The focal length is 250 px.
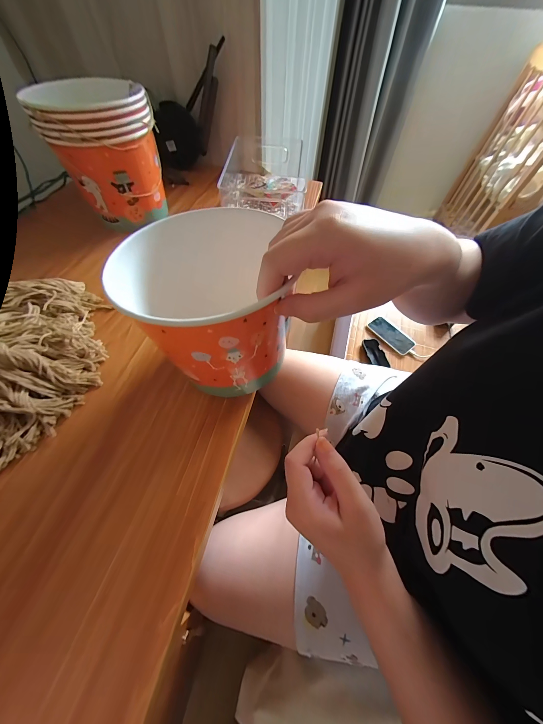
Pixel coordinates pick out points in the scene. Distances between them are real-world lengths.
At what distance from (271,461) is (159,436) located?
306mm

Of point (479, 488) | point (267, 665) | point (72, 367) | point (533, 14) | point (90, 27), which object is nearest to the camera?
point (479, 488)

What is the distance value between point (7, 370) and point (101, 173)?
0.328 metres

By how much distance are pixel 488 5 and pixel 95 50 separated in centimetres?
174.1

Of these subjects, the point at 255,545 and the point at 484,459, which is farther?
the point at 255,545

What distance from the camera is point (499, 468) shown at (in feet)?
0.622

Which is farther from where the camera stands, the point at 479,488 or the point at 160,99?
the point at 160,99

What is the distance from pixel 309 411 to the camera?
540mm

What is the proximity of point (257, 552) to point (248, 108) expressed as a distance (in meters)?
0.846

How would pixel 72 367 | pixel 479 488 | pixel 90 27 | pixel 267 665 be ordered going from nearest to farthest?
pixel 479 488, pixel 72 367, pixel 267 665, pixel 90 27

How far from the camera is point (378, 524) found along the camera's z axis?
20.7cm

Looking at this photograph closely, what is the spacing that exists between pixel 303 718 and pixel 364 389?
1.569 ft

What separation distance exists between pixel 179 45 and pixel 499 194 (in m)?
1.299

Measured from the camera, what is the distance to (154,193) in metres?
0.443

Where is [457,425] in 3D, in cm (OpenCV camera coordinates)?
(17.2, 5.9, 22.9)

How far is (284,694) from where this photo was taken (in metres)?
0.350

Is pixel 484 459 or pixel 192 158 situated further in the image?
pixel 192 158

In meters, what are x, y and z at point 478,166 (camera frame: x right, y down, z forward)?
(1.071, -1.009, 1.274)

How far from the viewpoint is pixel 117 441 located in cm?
26.4

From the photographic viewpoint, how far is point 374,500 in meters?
0.341

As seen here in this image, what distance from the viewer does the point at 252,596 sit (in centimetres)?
35.2

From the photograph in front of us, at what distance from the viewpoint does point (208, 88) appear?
48.4 cm

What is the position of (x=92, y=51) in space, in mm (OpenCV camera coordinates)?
(-351, -607, 483)
